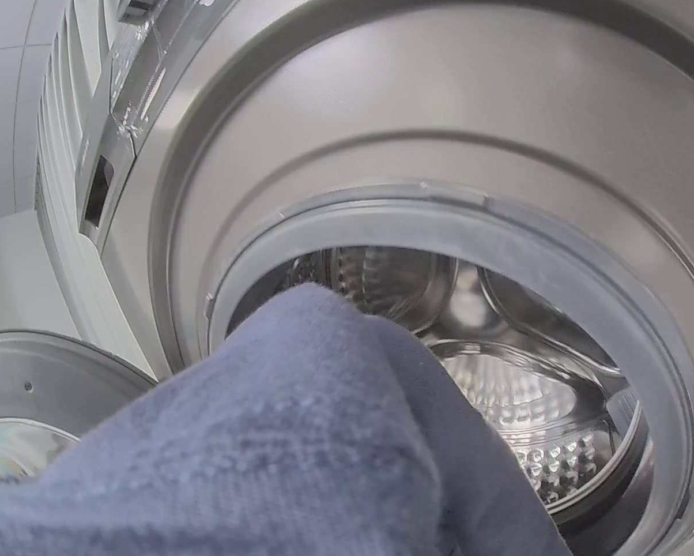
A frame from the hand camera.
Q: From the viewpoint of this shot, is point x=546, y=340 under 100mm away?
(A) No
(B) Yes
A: A
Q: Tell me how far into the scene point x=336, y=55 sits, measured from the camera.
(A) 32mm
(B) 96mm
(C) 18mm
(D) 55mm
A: B
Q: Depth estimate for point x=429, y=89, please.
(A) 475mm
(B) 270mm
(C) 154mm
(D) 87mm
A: D
